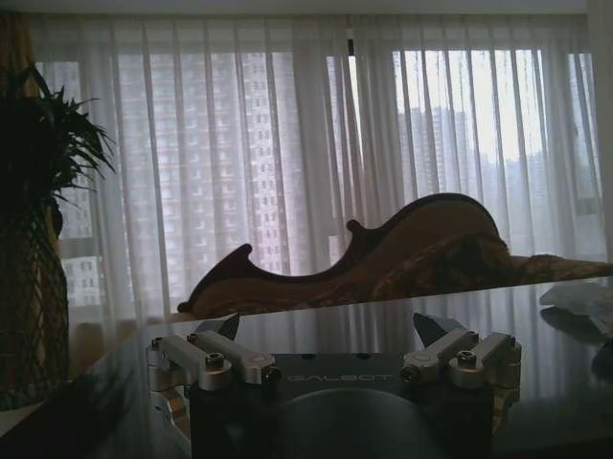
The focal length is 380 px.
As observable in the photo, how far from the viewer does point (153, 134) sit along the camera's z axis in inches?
91.67

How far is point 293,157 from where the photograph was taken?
2.458m

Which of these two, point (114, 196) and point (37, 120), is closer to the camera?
point (37, 120)

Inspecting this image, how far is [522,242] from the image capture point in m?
2.685

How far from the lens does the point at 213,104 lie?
238.7cm

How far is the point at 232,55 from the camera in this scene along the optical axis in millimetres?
2406

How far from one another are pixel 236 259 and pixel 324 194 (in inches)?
34.92

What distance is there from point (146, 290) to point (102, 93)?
124.2cm

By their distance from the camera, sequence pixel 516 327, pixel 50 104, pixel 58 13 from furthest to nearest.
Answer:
pixel 58 13 > pixel 50 104 > pixel 516 327

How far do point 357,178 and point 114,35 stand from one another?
1.764m

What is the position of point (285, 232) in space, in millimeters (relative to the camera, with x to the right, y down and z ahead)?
(-140, -8, 2447)

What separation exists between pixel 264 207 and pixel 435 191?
45.80 inches

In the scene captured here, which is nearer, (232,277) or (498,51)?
(232,277)

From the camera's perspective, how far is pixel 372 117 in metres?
2.563

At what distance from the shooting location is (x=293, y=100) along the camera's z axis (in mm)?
2461

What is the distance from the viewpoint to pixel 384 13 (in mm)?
2388

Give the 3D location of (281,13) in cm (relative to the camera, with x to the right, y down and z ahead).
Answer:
(-16.3, -136.3, 231.5)

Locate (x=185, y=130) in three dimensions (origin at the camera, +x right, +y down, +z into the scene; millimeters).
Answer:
(-767, -651, 2361)

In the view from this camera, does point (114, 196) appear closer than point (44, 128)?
No

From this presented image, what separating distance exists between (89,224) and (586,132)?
138.17 inches

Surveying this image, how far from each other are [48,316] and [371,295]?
4.836 ft

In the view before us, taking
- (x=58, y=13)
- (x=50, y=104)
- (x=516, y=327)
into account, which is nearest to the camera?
(x=516, y=327)

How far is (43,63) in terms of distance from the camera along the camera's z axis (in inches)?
87.60
